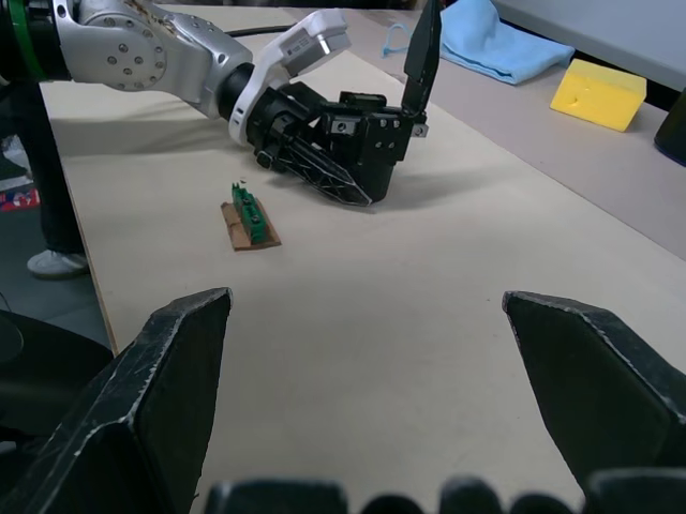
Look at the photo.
more distant: pixel 542,395 or pixel 381,122:
Pixel 381,122.
estimated 3D distance, pixel 564,440 to pixel 542,395:
1 cm.
nearer of pixel 496,35 and pixel 564,440:
Pixel 564,440.
range offset pixel 506,446 behind pixel 590,320:
11 cm.
